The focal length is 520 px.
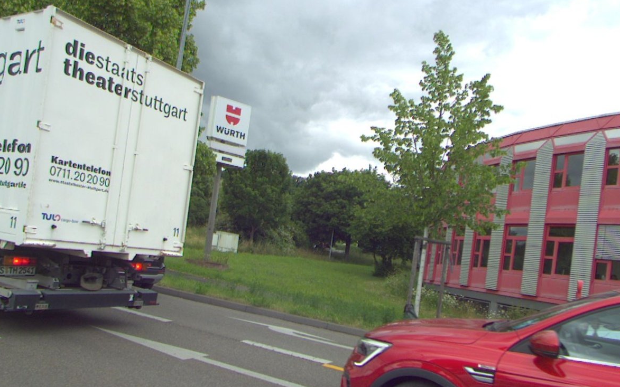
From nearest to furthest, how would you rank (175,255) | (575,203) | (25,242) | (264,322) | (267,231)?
1. (25,242)
2. (175,255)
3. (264,322)
4. (575,203)
5. (267,231)

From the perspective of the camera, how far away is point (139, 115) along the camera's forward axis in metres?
6.98

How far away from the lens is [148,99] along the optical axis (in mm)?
7110

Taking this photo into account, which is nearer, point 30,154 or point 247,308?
point 30,154

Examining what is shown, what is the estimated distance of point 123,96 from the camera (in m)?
6.72

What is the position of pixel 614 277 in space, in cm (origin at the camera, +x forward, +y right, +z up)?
(2036, 1159, -312)

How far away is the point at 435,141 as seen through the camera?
10316 millimetres

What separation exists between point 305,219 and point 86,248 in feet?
170

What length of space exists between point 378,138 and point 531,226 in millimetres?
13149

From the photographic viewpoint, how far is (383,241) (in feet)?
146

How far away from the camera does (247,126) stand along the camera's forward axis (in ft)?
92.1

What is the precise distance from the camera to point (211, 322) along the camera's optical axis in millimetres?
8968

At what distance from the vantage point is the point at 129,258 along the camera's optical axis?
6977 mm

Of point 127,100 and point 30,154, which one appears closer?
point 30,154

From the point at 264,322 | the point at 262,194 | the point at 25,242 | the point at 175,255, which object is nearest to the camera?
the point at 25,242

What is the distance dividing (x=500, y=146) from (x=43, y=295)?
31.2 ft

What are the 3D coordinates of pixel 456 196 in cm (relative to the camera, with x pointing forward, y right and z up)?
(1077, 295, -8)

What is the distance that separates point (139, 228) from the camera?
7049mm

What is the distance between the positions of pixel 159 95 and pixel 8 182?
231 cm

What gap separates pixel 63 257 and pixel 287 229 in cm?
4944

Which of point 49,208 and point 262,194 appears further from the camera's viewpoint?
point 262,194

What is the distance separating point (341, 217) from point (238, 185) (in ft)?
42.8

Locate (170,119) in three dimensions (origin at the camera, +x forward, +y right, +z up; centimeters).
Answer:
(749, -200, 102)
